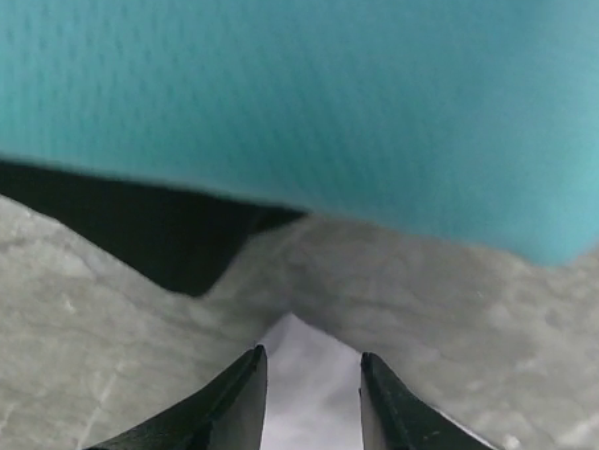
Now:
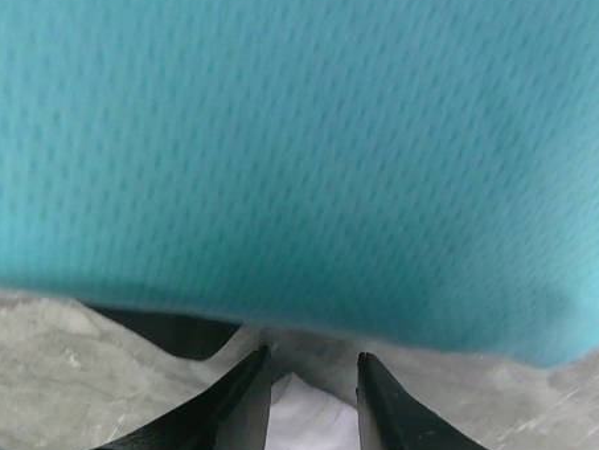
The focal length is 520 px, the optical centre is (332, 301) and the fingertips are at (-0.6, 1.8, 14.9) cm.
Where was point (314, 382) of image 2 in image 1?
[314, 321]
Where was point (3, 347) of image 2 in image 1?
out of view
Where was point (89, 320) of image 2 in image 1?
[84, 263]
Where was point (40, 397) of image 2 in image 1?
[37, 345]
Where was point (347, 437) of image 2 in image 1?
[349, 375]
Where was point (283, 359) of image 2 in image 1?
[280, 299]
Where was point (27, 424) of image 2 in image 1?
[25, 373]
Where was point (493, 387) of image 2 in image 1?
[492, 325]
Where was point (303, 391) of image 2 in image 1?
[303, 333]
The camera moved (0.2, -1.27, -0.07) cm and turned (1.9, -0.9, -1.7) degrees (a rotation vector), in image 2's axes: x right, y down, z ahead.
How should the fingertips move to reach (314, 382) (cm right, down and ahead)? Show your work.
Same point in image 1: (314, 321)
Lens distortion: small
With the camera's turn undone = (314, 321) rotated by (-1.9, 0.9, 1.7) degrees = (321, 338)
Parallax in y = 338 - 382 = -44 px
Pixels from centre = 338 - 301 = 37 px
Depth = (focal length * move down - pixels from centre * move ahead) / parallax = (520 * (-1.27) - 37 * (-0.07)) / (-44) = (-660.4 - (-2.59)) / (-44) = -657.81 / (-44) = 15.0 cm
Right of the camera = (x - centre x) * depth / focal length = (314 - 332) * 15.0 / 520 = -0.5 cm
Down from the camera = (y - centre y) * depth / focal length = (382 - 301) * 15.0 / 520 = 2.3 cm
From the fingertips = (right, down, depth) - fingertips = (-0.5, 2.3, 15.0) - (-0.6, 1.8, 14.9) = (0.1, 0.5, 0.1) cm
Would the fingertips close on that exact spot? yes
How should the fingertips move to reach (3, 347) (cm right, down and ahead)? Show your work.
Same point in image 1: out of view, so can't triangulate
Depth: about 13.9 cm
Right of the camera = (x - centre x) * depth / focal length = (3 - 332) * 13.9 / 520 = -8.8 cm
Down from the camera = (y - centre y) * depth / focal length = (347 - 301) * 13.9 / 520 = 1.2 cm
From the fingertips = (right, down, depth) - fingertips = (-8.8, 1.2, 13.9) - (-0.6, 1.8, 14.9) = (-8.2, -0.6, -1.0) cm
Would the fingertips close on that exact spot? no
